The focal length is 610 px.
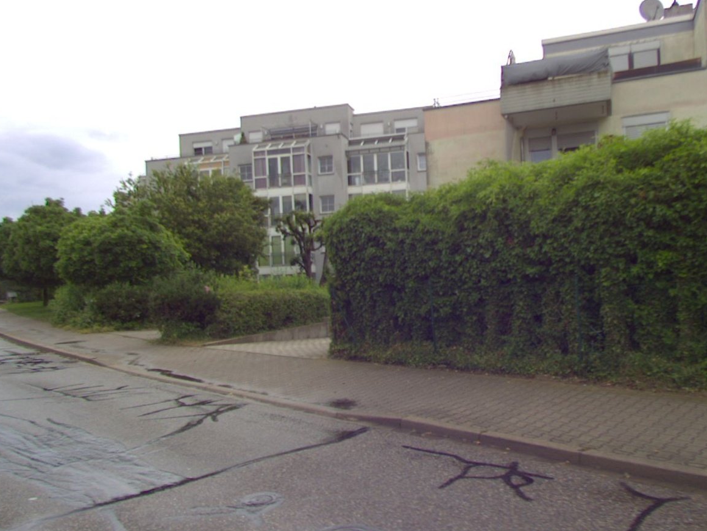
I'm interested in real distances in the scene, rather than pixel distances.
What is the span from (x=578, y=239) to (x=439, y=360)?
9.03 ft

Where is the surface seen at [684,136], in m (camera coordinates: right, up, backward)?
(4.12, 1.56, -7.43)

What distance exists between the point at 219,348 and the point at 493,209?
7972mm

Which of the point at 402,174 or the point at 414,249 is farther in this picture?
the point at 402,174

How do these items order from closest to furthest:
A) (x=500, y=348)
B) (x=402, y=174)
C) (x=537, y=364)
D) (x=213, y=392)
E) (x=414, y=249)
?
1. (x=537, y=364)
2. (x=500, y=348)
3. (x=414, y=249)
4. (x=213, y=392)
5. (x=402, y=174)

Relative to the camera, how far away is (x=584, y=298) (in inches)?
305

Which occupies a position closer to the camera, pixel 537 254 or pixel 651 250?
pixel 651 250

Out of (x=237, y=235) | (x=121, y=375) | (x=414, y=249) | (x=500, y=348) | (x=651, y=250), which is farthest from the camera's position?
(x=237, y=235)

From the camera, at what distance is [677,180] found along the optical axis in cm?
709

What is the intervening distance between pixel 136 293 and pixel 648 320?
16.9m

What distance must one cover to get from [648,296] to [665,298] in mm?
212

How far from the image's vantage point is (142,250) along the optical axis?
21698 mm

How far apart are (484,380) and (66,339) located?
49.2 feet

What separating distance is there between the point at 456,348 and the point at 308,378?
2378 mm

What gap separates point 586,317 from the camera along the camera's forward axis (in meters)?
8.05

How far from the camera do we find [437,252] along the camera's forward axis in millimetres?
9529

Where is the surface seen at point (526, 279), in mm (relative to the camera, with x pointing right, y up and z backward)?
(2495, -199, -8646)

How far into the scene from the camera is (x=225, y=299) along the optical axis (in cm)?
1594

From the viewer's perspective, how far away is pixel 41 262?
2683 cm

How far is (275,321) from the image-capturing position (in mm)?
17294

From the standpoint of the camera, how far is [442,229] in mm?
9416

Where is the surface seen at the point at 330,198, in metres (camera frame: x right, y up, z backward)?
(-1.63, 4.59, -43.58)

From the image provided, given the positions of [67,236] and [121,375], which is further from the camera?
[67,236]
